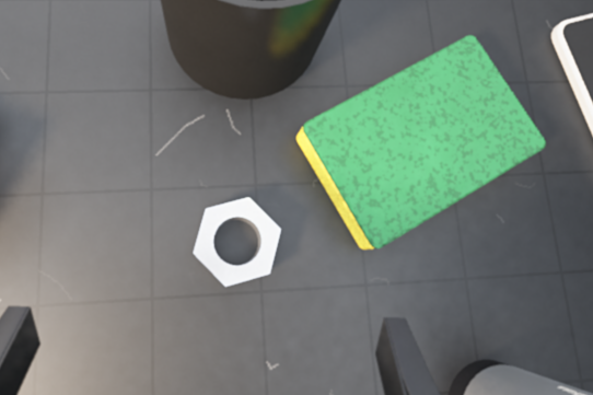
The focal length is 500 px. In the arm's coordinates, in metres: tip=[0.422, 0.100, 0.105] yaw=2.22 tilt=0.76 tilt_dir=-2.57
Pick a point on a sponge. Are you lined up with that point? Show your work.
Sponge: at (418, 142)
Where the gripper would land if lowered straight down: (210, 299)
Gap right in the picture ≈ 0.104 m
Gap up in the picture ≈ 0.083 m
Picture right, in the arm's axes = (cos(yaw), sin(yaw)) = (cos(2.22), sin(2.22)) = (-0.605, 0.797)
Picture up, in the arm's axes = (-sin(yaw), cos(yaw)) = (-0.797, -0.605)
Move = gap right × picture right + gap up × picture up = 0.104 × (-0.605, 0.797) + 0.083 × (-0.797, -0.605) = (-0.129, 0.033) m
Target = tip + move = (0.422, 0.100) + (-0.129, 0.033) = (0.293, 0.133) m
Length of the move = √((-0.129)² + 0.033²) = 0.133 m
Lined up (within 0.02 m)? 0.133 ≥ 0.02, so no
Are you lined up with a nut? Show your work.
Nut: at (265, 241)
Where the gripper would land if lowered straight down: (210, 299)
Gap right in the picture ≈ 0.025 m
Gap up in the picture ≈ 0.030 m
Picture right, in the arm's axes = (cos(yaw), sin(yaw)) = (cos(2.22), sin(2.22)) = (-0.605, 0.797)
Picture up, in the arm's axes = (-sin(yaw), cos(yaw)) = (-0.797, -0.605)
Move = gap right × picture right + gap up × picture up = 0.025 × (-0.605, 0.797) + 0.030 × (-0.797, -0.605) = (-0.039, 0.002) m
Target = tip + move = (0.422, 0.100) + (-0.039, 0.002) = (0.383, 0.102) m
Length of the move = √((-0.039)² + 0.002²) = 0.039 m
Lined up (within 0.02 m)? 0.039 ≥ 0.02, so no
